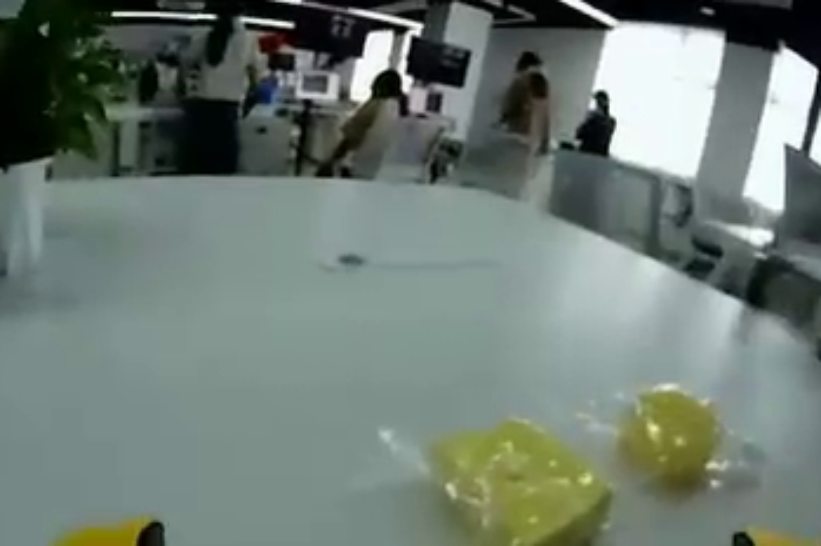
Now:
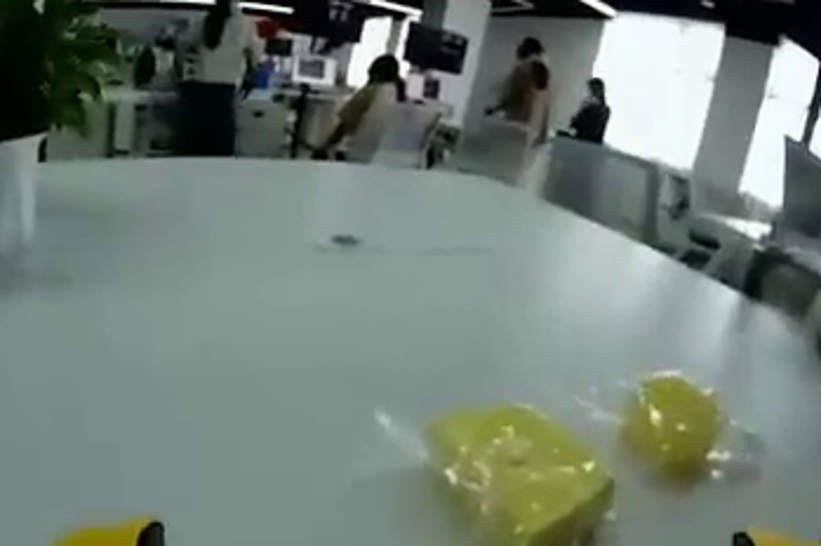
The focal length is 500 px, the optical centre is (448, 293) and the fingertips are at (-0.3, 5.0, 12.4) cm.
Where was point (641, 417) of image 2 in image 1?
[638, 430]
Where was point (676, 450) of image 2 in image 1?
[673, 462]
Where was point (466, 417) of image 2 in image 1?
[469, 436]
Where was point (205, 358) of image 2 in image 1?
[213, 377]
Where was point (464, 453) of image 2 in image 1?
[464, 468]
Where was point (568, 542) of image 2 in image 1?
out of view
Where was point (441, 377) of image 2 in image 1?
[443, 394]
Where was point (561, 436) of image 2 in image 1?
[557, 449]
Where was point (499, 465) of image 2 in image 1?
[498, 480]
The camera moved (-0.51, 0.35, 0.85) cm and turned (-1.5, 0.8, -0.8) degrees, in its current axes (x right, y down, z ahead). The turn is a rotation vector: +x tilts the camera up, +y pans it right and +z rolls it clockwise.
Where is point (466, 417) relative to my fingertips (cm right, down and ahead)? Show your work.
In image 1: (469, 436)
Lens distortion: small
Corrected for the turn = (469, 436) rotated by (1.5, -0.8, 0.8) degrees = (460, 422)
Parallax in x = 460 - 466 = -6 px, too small to triangulate
Depth: about 28.0 cm
Right of the camera: about 1.1 cm
Down from the camera: about 7.1 cm
Offset = (right, down, depth) - fingertips = (1.1, 7.1, 28.0) - (-0.3, 5.0, 12.4) = (1.4, 2.1, 15.6) cm
Between the fingers? no
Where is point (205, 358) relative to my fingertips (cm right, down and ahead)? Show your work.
In image 1: (213, 377)
Lens distortion: too large to triangulate
Depth: about 32.7 cm
Right of the camera: about -17.4 cm
Down from the camera: about 4.7 cm
Offset = (right, down, depth) - fingertips = (-17.4, 4.7, 32.7) - (-0.3, 5.0, 12.4) = (-17.1, -0.3, 20.3) cm
Between the fingers? no
